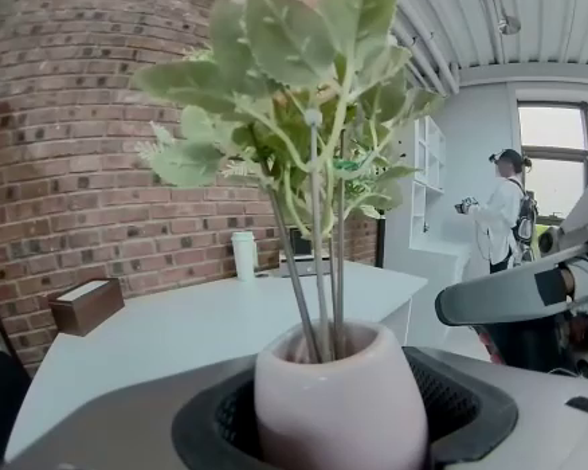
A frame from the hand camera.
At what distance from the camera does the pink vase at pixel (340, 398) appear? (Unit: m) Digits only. 0.053
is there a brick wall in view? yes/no Yes, there is.
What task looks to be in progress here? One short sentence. A gripper seems to be handling a potted plant near a white table.
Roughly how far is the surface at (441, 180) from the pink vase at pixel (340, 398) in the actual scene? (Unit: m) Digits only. 2.502
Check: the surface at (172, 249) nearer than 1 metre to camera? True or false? True.
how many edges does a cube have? 12 edges
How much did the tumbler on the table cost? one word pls Unknown
